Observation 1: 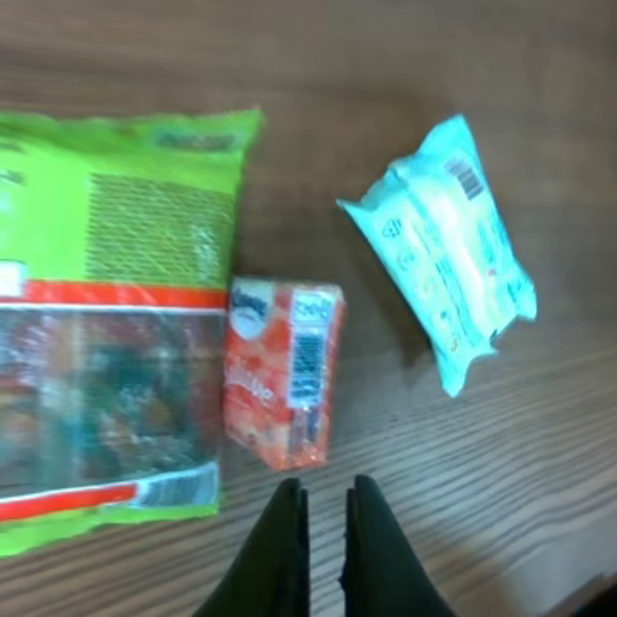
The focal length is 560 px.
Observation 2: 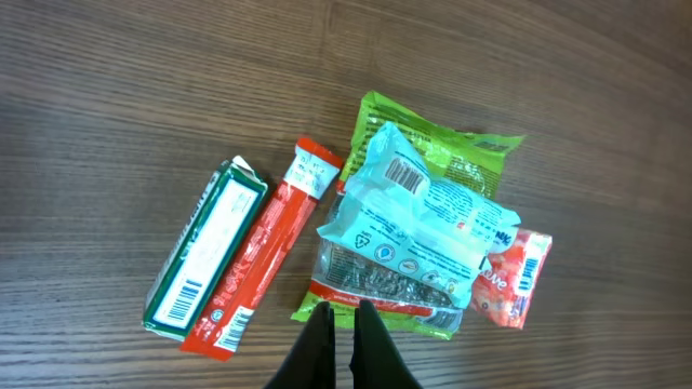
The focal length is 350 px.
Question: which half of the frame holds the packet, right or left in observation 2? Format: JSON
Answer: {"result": "right"}

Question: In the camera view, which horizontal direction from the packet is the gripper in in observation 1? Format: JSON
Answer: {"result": "left"}

